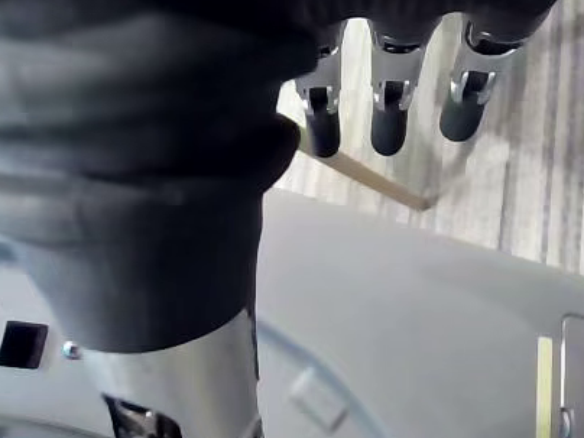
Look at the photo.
what depth is point <258, 437> at
Measure in cm.

Approximately 7.3 centimeters.

what is distance of point <23, 100> to the camera
Measure in cm.

Approximately 4.8 centimeters.

Determine whether point <450, 409> is located at a distance greater than 54 centimeters from the camera.

No.

